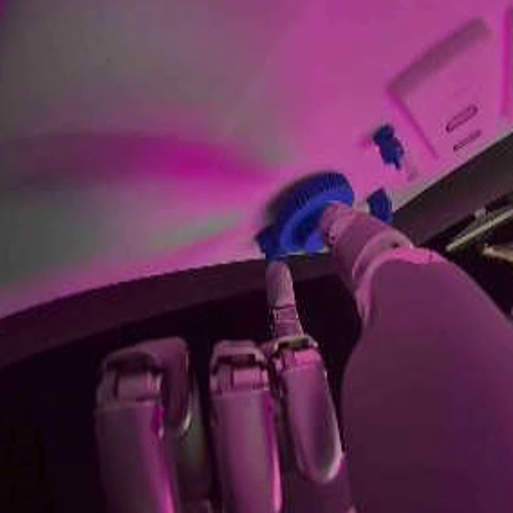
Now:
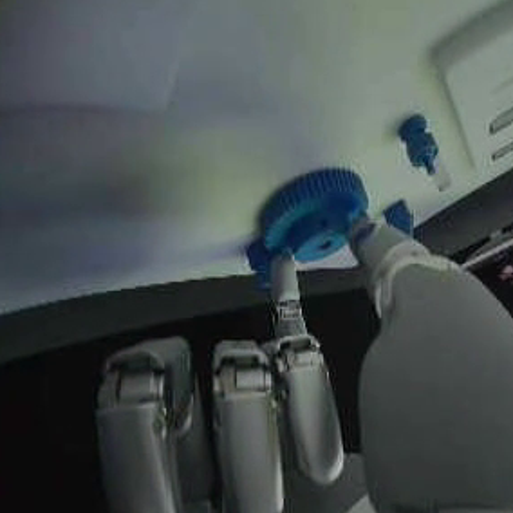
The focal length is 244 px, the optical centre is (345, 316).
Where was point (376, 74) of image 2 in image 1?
[350, 104]
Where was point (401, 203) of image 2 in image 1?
[382, 190]
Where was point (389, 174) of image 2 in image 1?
[367, 170]
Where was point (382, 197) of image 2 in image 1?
[365, 187]
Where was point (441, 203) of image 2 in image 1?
[416, 188]
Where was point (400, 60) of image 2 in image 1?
[367, 92]
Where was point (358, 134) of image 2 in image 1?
[339, 145]
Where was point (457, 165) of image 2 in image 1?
[423, 159]
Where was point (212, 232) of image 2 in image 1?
[224, 227]
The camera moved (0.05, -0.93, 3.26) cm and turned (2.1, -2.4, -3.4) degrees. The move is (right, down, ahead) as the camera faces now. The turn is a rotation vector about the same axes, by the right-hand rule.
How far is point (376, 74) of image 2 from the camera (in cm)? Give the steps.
In image 1: (350, 104)
Lens distortion: too large to triangulate
Estimated depth: about 6.5 cm
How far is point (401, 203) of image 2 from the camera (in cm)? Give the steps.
In image 1: (382, 190)
Lens distortion: too large to triangulate
Estimated depth: about 17.2 cm
